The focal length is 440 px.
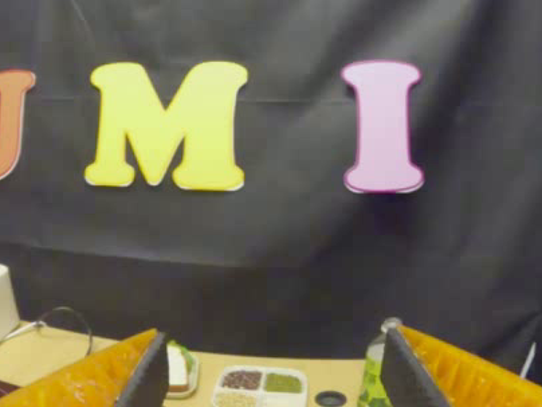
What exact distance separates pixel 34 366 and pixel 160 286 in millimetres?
357

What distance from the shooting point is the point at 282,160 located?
938mm

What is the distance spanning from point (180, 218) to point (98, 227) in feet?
0.646

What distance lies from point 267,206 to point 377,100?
14.16 inches

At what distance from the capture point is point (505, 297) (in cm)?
91.6

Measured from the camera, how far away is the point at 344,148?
927 mm

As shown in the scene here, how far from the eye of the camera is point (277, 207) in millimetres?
947

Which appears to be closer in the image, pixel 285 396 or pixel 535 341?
pixel 285 396

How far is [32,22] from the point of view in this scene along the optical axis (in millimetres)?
879

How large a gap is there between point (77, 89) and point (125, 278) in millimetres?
510

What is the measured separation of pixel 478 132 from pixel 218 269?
2.250 ft

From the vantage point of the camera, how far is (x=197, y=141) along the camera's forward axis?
92.0 centimetres

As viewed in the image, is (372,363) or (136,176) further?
(136,176)

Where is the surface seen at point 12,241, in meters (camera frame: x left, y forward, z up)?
(0.640, 0.939, -0.118)

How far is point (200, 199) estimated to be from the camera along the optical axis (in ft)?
3.075

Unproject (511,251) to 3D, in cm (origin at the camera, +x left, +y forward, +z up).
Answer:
(-55.9, 89.5, -13.8)

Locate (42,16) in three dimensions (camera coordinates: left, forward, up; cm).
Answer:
(57.6, 87.8, 51.6)

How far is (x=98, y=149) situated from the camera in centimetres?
91.7

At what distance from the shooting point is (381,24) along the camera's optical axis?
0.894m

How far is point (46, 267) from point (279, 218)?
584 mm
